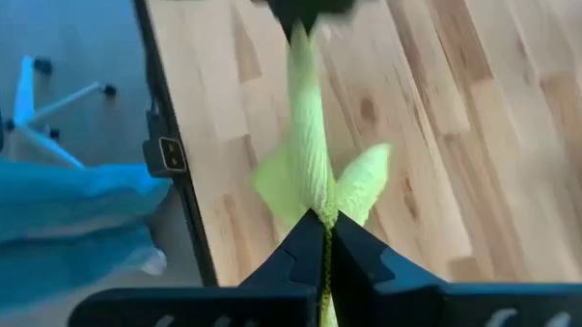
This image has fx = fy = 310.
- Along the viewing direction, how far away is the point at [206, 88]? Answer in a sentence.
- The camera sees the point at [206, 88] at a depth of 16.9 in.
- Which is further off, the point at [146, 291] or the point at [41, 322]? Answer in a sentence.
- From the camera's viewpoint, the farther of the point at [146, 291] and the point at [41, 322] is the point at [41, 322].
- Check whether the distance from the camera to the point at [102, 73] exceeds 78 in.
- No
